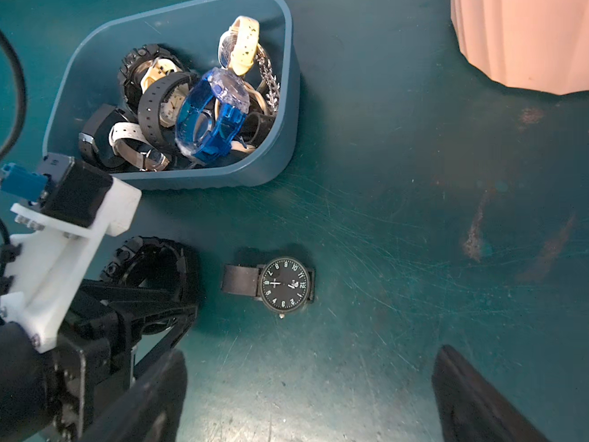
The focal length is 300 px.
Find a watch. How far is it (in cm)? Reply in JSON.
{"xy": [280, 282], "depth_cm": 23.6}
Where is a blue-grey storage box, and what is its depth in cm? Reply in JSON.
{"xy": [187, 26], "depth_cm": 29.8}
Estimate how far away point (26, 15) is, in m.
0.493
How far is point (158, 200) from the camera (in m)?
0.313
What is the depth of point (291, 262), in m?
0.241
